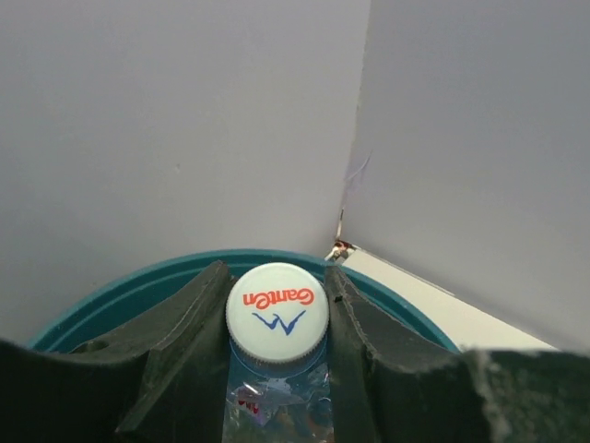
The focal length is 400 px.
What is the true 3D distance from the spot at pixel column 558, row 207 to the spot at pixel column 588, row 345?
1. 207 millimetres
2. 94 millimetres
1
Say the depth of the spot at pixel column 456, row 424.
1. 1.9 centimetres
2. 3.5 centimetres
2
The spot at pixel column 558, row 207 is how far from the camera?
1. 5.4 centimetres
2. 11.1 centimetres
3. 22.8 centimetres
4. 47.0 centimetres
4
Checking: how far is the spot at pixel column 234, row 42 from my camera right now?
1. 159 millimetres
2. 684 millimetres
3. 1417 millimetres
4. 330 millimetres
4
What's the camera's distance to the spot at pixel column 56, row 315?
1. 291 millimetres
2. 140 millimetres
1
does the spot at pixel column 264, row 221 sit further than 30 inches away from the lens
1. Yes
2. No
2
